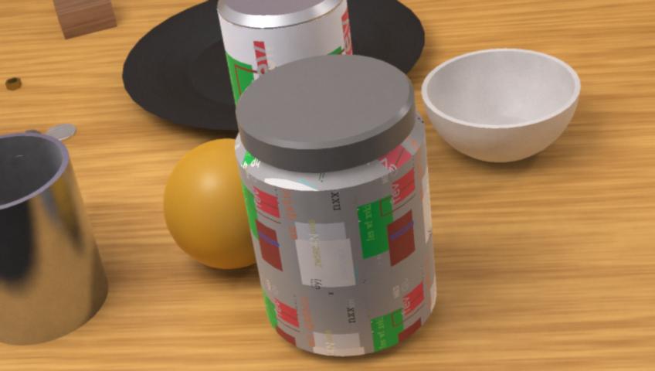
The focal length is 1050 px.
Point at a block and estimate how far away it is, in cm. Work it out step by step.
Location: (84, 16)
Endpoints: (59, 20), (112, 6)
Size in pixels = sqrt((112 - 59)^2 + (20 - 6)^2) = 55 px
Real size ≈ 4.1 cm
Depth = focal length * real size / size in pixels = 1050 * 4.1 / 55 = 78.3 cm
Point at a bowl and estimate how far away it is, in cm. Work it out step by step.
Location: (501, 101)
Endpoints: (424, 105), (576, 105)
Size in pixels = 576 - 424 = 152 px
Real size ≈ 8.3 cm
Depth = focal length * real size / size in pixels = 1050 * 8.3 / 152 = 57.3 cm
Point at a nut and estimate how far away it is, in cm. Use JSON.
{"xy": [13, 83], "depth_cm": 73.8}
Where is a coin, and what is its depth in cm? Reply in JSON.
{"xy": [62, 131], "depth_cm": 68.2}
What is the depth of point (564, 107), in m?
0.568
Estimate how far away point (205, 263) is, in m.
0.530
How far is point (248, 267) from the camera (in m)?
0.548
